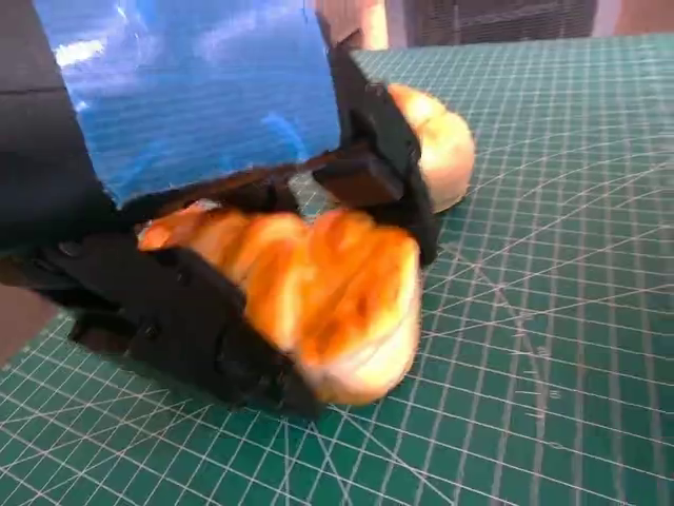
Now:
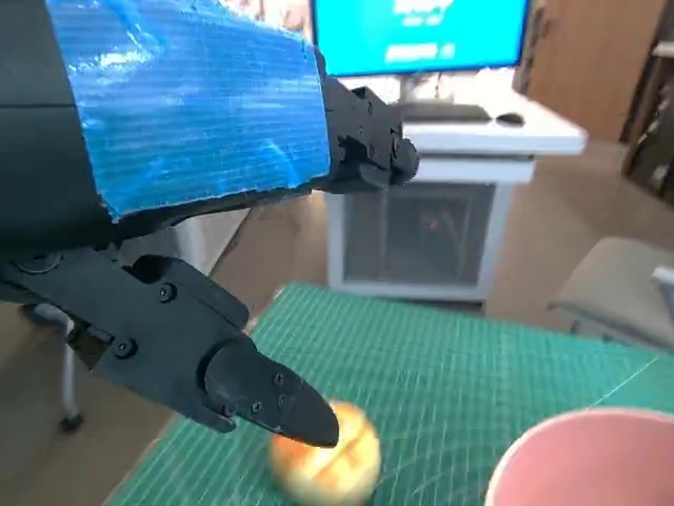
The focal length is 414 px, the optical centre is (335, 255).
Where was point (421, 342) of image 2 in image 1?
[533, 66]
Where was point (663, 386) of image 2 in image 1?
out of view
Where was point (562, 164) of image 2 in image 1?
out of view
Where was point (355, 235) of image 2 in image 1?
hidden
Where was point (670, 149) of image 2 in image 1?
out of view
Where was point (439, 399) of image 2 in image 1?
[567, 108]
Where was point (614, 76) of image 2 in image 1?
out of view
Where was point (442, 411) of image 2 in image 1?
[574, 118]
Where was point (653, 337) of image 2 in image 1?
out of view
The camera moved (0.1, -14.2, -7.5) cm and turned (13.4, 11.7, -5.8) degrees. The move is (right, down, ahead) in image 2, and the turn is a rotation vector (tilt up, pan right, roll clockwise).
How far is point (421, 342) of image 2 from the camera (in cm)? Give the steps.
Same point in image 1: (533, 66)
Lens distortion: small
Corrected for the turn = (533, 66) rotated by (-13.4, -11.7, 5.8) degrees = (439, 196)
Disparity in y = 196 - 342 = -146 px
Pixels from centre = 196 - 255 = -59 px
Depth = (focal length × move down - pixels from centre × move ahead) / disparity = (414 × (-14.2) - (-59) × (-7.5)) / (-146) = (-5878.8 - 442.5) / (-146) = -6321.3 / (-146) = 43.3 cm
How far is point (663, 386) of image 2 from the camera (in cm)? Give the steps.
Same point in image 1: out of view, so can't triangulate
Depth by eye ≈ 38.0 cm
